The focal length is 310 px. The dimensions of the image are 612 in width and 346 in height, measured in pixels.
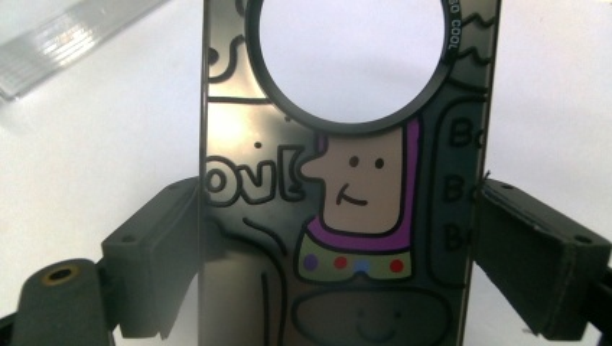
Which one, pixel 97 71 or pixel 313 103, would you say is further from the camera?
pixel 97 71

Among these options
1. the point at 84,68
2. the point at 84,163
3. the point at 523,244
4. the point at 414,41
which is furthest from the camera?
the point at 84,68

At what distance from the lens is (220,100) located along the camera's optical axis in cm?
7.2

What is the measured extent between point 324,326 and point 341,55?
0.220m

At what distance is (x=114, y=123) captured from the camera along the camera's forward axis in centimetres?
23.7

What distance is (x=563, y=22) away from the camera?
24.6cm

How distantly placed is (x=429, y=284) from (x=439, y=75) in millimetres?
51

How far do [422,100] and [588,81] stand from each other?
0.716 feet

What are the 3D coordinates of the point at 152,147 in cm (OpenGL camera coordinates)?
(-10.7, 1.7, -21.9)

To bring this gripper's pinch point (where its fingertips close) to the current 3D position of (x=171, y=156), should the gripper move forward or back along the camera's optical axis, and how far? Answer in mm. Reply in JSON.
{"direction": "forward", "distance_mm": 100}

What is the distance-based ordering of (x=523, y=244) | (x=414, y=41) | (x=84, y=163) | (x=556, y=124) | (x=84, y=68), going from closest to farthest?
(x=523, y=244), (x=556, y=124), (x=84, y=163), (x=414, y=41), (x=84, y=68)

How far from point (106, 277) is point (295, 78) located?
8.07 inches

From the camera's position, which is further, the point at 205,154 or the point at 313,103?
the point at 313,103

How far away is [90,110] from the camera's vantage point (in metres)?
0.248

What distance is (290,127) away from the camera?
7.2 cm

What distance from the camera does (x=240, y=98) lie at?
0.237ft

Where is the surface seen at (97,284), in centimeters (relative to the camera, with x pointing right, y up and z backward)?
(-3.8, -2.0, -5.7)

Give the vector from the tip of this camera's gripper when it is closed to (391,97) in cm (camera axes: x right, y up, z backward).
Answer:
(5.2, 6.0, -10.8)

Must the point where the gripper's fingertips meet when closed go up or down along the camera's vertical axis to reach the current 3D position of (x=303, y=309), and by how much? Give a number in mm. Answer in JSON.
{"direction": "down", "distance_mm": 27}

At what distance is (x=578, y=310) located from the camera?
64mm

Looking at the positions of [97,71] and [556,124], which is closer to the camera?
[556,124]

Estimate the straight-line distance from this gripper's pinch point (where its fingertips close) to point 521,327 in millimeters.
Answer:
110

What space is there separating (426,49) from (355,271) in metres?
0.223

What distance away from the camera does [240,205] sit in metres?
0.075

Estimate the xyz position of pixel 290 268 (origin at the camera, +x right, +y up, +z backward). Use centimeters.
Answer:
(-0.4, -2.3, -7.6)

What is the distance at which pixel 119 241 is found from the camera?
0.203ft
